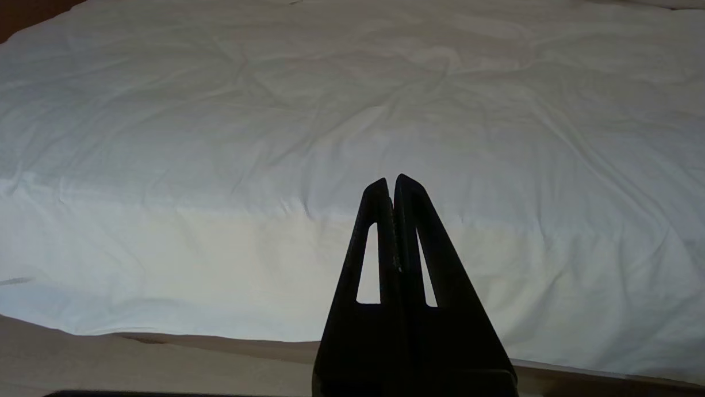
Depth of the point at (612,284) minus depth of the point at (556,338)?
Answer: -6.3 cm
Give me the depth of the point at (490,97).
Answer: 46.9 cm
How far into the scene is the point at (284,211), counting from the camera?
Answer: 38.4 cm
